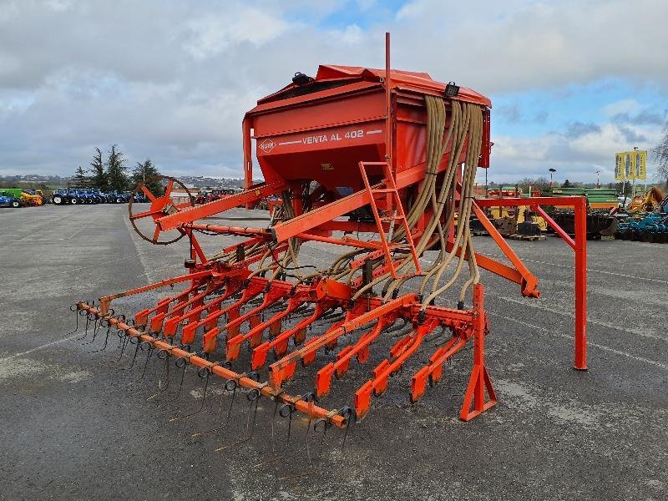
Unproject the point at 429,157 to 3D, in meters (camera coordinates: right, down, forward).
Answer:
(0.86, -0.84, 4.58)

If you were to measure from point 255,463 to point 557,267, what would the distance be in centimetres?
973

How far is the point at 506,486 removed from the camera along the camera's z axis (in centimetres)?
303

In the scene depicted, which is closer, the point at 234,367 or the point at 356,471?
the point at 356,471

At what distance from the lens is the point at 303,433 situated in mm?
3627

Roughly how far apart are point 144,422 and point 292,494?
147 centimetres

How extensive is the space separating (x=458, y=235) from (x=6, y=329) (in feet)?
18.5

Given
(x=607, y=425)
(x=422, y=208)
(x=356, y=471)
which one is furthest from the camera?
(x=422, y=208)

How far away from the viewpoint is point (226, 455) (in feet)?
11.0

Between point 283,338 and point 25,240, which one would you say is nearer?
point 283,338

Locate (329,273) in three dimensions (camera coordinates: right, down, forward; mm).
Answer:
(-46, 231, 5141)

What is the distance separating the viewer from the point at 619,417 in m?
3.89

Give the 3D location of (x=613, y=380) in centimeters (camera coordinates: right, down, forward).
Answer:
(254, 118, 464)

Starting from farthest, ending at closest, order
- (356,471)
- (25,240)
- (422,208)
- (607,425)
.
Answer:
(25,240) > (422,208) > (607,425) > (356,471)

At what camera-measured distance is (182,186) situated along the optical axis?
5406mm

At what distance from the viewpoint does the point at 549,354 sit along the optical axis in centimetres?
537

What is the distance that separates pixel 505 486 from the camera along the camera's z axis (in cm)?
302

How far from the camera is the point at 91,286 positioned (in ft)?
29.8

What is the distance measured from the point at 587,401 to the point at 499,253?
9.87 m

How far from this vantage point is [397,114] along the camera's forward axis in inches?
171

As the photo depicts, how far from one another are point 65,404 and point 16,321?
326cm

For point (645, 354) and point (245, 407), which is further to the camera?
point (645, 354)

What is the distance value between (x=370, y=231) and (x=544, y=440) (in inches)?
97.6
